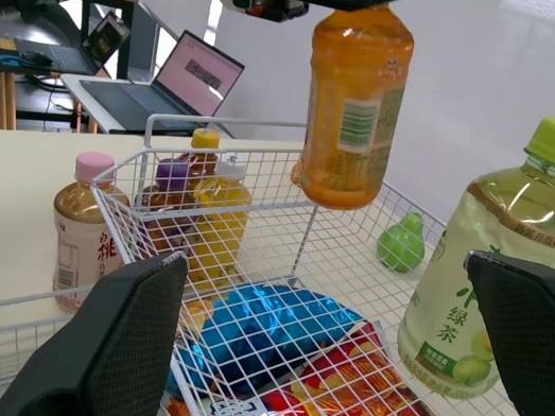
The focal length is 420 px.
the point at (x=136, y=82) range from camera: 132 cm
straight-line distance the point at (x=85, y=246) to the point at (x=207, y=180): 13 cm
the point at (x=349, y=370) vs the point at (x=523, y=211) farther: The point at (x=349, y=370)
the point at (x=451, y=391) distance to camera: 22 cm
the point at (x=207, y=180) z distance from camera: 42 cm
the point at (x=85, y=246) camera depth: 36 cm
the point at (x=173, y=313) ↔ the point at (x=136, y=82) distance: 136 cm
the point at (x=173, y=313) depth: 9 cm
